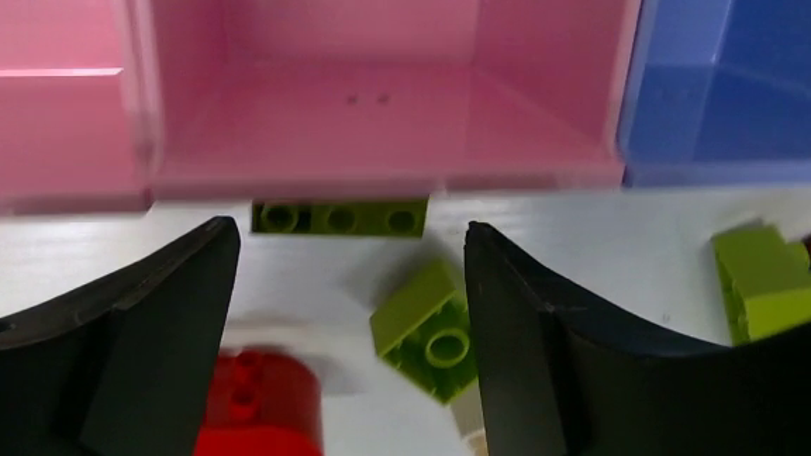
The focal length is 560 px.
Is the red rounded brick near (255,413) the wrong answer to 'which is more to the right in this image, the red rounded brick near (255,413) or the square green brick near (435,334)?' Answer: yes
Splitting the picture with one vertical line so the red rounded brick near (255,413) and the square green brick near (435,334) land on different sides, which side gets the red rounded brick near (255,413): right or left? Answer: left
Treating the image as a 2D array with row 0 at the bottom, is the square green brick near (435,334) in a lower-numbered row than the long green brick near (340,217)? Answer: yes
